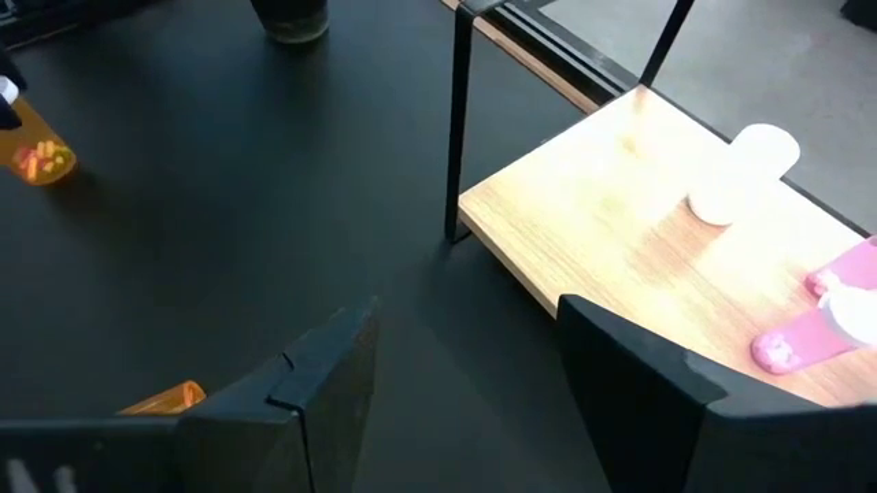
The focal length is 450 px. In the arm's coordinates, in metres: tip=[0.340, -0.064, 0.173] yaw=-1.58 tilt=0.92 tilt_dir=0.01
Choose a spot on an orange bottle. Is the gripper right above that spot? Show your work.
Orange bottle: at (37, 155)
Spot straight below the gripper: (461, 438)
Gap right in the picture ≈ -0.311 m
Gap up in the picture ≈ 0.186 m
Picture right, in the arm's axes = (cos(yaw), sin(yaw)) = (cos(-1.58), sin(-1.58)) = (-0.009, -1.000)
Picture up, in the arm's axes = (-sin(yaw), cos(yaw)) = (1.000, -0.009)
Move = gap right × picture right + gap up × picture up = -0.311 × (-0.009, -1.000) + 0.186 × (1.000, -0.009) = (0.189, 0.309) m
Goal = tip + move = (0.340, -0.064) + (0.189, 0.309) = (0.529, 0.245) m
Length of the move = √(0.189² + 0.309²) = 0.362 m
Lined up (within 0.02 m)? 0.362 ≥ 0.02, so no
